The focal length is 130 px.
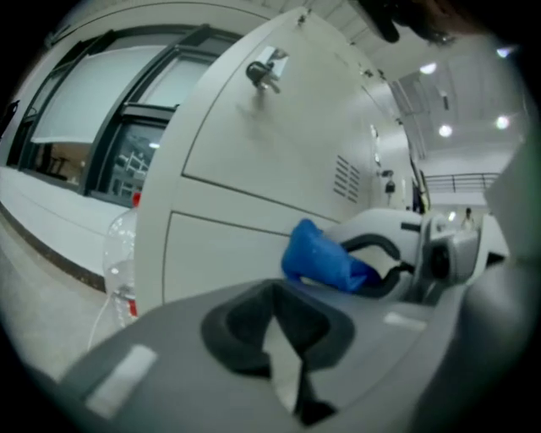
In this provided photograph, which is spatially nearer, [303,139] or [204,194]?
[204,194]

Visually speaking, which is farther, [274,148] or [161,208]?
[274,148]

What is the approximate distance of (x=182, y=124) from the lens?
88mm

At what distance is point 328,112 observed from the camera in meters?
0.164

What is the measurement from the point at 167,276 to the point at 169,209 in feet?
0.200

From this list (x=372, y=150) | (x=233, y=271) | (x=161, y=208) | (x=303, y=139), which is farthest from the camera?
(x=372, y=150)

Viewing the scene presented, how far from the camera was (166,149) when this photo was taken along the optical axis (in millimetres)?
85

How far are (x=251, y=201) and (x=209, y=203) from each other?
39 mm

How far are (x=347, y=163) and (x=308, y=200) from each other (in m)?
0.112

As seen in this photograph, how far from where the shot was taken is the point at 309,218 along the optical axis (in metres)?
0.150

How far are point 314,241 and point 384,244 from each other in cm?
5.5

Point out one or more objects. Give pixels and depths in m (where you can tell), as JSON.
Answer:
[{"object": "cloth", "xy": [325, 258]}, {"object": "locker door", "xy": [271, 152], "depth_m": 0.126}, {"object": "key lock", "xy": [264, 73]}]

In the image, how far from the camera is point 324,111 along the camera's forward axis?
160 millimetres

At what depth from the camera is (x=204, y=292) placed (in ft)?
0.341

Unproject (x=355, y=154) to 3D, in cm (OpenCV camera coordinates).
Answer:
(15.3, -11.3, 19.4)

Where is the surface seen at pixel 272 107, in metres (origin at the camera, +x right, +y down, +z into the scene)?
(0.002, -0.129, 0.124)

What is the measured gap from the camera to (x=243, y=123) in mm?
112

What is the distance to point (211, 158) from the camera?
0.102 metres
